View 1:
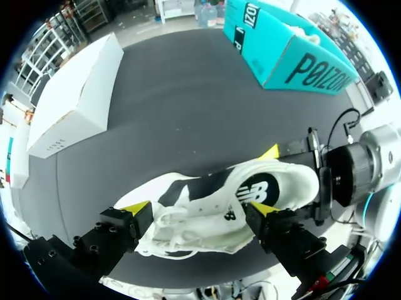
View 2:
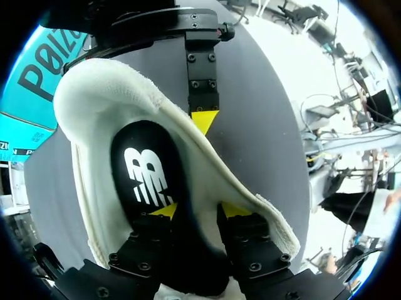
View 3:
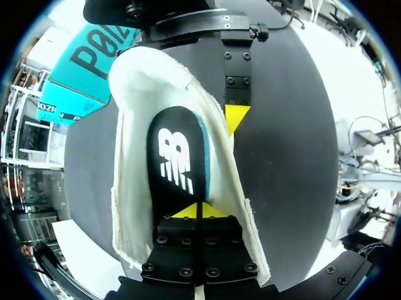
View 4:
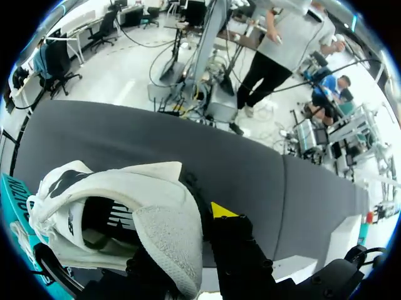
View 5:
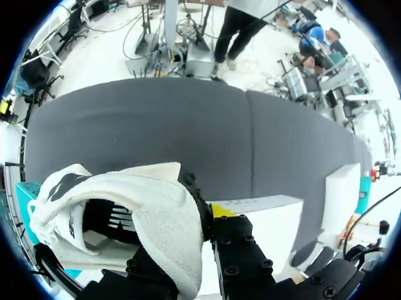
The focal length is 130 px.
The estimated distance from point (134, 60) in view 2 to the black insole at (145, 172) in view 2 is 17 cm.
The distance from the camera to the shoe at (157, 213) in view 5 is 6 cm.
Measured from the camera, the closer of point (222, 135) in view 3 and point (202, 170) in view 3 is point (222, 135) in view 3.
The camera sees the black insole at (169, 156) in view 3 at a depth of 11 cm.
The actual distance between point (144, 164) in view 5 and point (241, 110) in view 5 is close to 32 cm.
